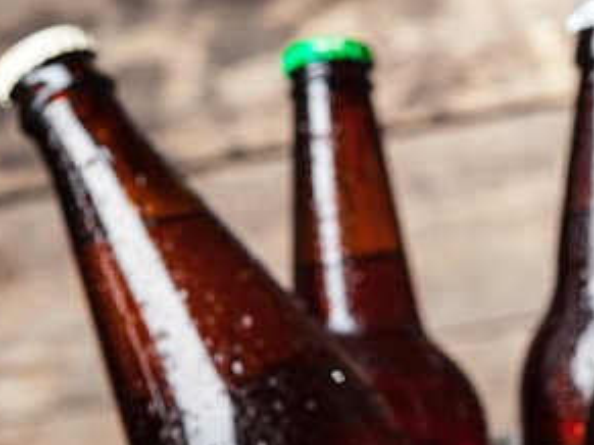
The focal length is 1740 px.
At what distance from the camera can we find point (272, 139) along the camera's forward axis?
1.16 m

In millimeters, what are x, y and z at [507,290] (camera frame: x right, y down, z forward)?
(141, 46, 1162)

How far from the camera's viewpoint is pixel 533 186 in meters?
1.16

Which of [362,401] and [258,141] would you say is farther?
[258,141]

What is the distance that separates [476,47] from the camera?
3.82 feet

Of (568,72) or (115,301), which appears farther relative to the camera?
(568,72)

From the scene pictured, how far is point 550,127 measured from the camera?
1.16m

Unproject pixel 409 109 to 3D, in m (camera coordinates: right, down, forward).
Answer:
(0.08, -0.08, 1.17)

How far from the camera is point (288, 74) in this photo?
75 cm

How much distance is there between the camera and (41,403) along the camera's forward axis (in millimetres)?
1162

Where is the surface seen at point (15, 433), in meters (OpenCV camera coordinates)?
(-0.19, 0.14, 1.16)

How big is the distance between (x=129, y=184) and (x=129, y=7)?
51 centimetres

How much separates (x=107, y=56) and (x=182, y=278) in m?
0.51

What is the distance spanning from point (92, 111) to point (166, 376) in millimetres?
107

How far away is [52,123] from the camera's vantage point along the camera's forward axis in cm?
68

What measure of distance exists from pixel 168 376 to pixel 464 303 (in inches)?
20.5

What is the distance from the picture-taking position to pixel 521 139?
1.16 meters

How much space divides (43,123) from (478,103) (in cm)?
53

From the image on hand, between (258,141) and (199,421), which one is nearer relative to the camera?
(199,421)

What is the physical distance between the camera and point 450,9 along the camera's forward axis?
1.17 meters

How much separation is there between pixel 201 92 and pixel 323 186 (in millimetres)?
416
